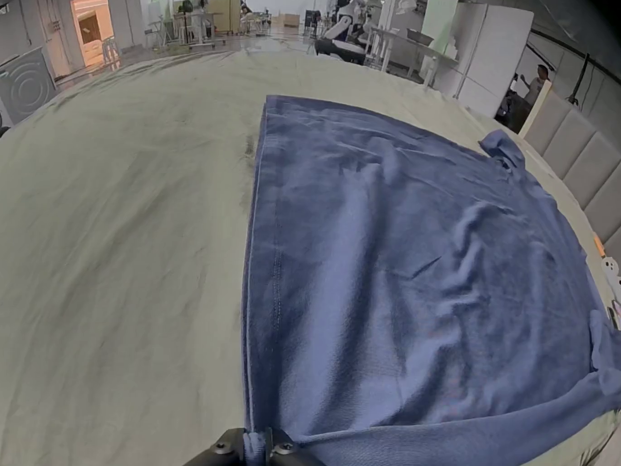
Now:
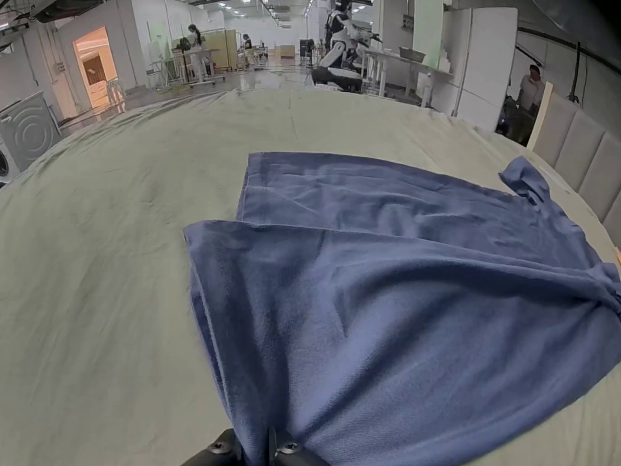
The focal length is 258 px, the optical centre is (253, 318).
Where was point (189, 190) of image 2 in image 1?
[217, 116]
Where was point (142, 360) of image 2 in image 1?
[191, 211]
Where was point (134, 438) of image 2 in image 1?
[184, 261]
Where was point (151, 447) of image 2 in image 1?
[201, 265]
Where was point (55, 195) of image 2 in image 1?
[79, 124]
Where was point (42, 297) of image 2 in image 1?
[83, 186]
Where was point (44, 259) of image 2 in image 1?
[80, 162]
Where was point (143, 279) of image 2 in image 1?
[186, 166]
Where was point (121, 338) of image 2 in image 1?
[170, 200]
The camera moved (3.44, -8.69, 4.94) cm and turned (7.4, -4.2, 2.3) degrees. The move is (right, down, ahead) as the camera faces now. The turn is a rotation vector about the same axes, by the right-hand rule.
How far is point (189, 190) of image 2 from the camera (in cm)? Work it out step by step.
In image 1: (217, 116)
Lens distortion: too large to triangulate
Depth by eye ~ 26.2 cm
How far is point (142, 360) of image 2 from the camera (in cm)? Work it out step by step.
In image 1: (191, 211)
Lens distortion: too large to triangulate
Depth by eye ~ 15.9 cm
